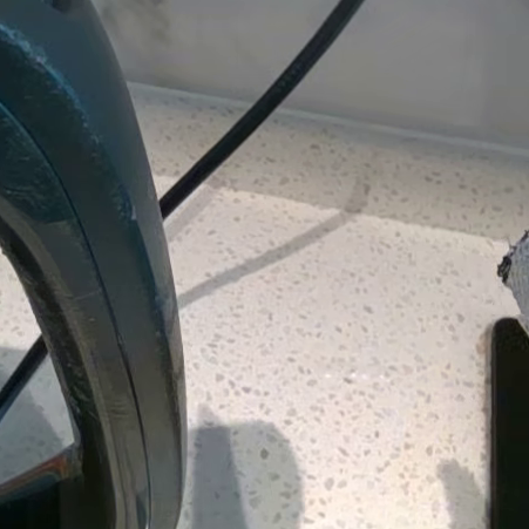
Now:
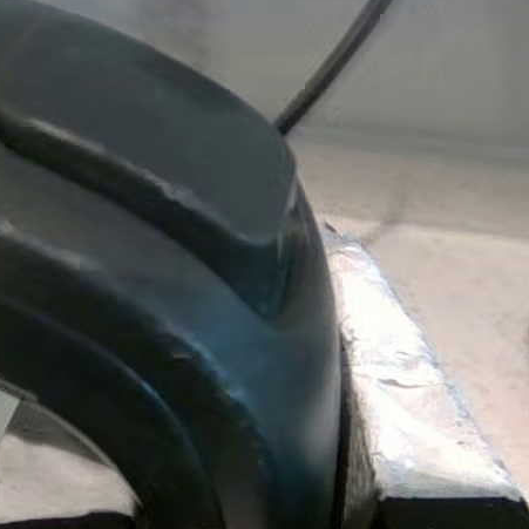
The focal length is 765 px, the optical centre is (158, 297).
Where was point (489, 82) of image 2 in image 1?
[462, 74]
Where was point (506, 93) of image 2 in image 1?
[479, 86]
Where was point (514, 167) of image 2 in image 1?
[482, 163]
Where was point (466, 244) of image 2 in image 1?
[427, 239]
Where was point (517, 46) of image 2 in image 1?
[494, 38]
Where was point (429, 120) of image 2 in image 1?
[398, 109]
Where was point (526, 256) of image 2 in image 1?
[487, 255]
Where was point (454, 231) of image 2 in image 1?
[416, 225]
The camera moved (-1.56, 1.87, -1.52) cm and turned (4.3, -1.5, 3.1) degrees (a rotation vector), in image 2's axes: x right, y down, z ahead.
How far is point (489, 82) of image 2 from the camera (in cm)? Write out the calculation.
Same point in image 1: (462, 74)
Lens distortion: small
Without the rotation = (462, 74) rotated by (-4.3, 1.5, -3.1) degrees = (468, 117)
Shift in y = 117 - 82 = 35 px
Pixels from centre = 117 - 297 = -180 px
Depth = (focal length * move down - pixels from centre * move ahead) / shift = (765 * 1.87 - (-180) * (-1.52)) / 35 = (1430.55 - 273.6) / 35 = 1156.95 / 35 = 33.1 cm
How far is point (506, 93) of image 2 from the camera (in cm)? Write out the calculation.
Same point in image 1: (479, 86)
Lens distortion: small
Without the rotation = (479, 86) rotated by (-4.3, 1.5, -3.1) degrees = (486, 127)
Shift in y = 127 - 93 = 34 px
Pixels from centre = 127 - 297 = -170 px
Depth = (focal length * move down - pixels from centre * move ahead) / shift = (765 * 1.87 - (-170) * (-1.52)) / 34 = (1430.55 - 258.4) / 34 = 1172.15 / 34 = 34.5 cm
